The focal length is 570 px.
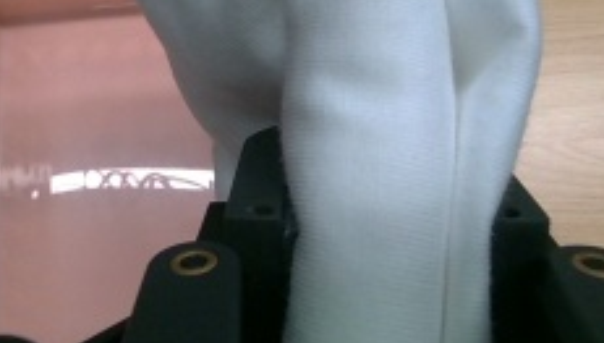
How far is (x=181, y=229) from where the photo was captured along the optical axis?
0.27m

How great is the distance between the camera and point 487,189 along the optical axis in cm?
7.5

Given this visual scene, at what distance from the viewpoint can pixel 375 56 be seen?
69 millimetres

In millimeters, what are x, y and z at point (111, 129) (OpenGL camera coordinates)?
(-93, 21, -279)

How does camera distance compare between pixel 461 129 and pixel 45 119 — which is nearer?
pixel 461 129

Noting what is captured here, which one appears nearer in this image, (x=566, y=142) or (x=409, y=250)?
(x=409, y=250)

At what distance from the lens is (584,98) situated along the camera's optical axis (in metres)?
0.30

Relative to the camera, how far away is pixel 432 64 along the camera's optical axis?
7.0 cm

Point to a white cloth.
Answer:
(349, 61)

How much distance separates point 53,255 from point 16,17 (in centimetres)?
12.2

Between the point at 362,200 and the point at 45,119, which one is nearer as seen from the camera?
the point at 362,200

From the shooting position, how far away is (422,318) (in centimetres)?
6.7

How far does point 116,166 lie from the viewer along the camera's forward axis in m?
0.28

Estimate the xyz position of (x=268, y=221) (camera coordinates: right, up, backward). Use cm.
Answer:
(-0.4, -0.6, -7.6)

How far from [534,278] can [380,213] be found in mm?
24

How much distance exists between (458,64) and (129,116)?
23.1cm

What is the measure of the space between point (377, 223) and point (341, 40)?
23 millimetres

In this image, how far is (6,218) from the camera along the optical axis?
0.882 feet
